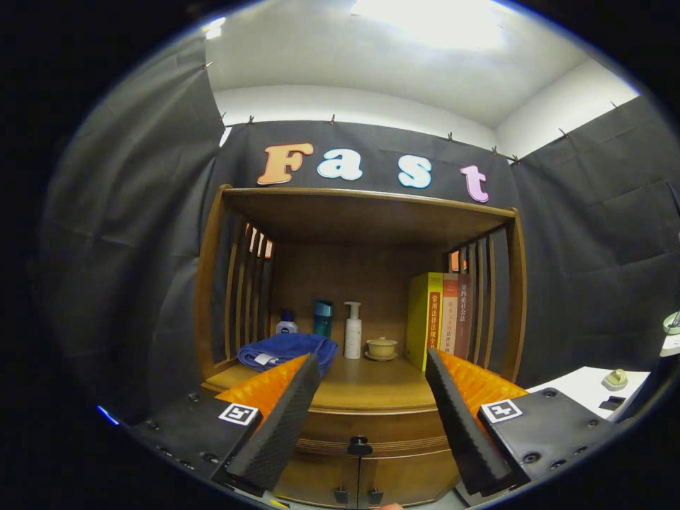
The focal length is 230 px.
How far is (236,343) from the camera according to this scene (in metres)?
0.521

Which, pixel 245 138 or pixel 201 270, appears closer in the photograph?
pixel 201 270

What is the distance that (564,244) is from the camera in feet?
3.293

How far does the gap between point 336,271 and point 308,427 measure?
0.587 meters

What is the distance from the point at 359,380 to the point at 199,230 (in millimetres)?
1319

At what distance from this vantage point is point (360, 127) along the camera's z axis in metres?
1.609

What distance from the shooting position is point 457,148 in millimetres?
1624

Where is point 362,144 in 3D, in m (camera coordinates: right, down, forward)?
(0.136, -0.943, 1.546)

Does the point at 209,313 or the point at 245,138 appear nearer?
the point at 209,313

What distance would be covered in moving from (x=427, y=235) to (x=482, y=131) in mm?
2628

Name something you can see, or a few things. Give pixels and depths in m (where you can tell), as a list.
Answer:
- dark knob (360, 446)
- white ceiling (367, 64)
- countertop (367, 386): 0.443 m

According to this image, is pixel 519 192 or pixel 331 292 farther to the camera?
pixel 519 192

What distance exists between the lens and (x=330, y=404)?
342 millimetres

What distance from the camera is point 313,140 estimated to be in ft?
5.047

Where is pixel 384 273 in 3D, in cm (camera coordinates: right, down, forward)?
(15.5, 7.6, 80.4)

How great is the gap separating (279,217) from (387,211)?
0.275 metres

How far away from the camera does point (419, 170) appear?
149.6cm

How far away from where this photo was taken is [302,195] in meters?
0.448
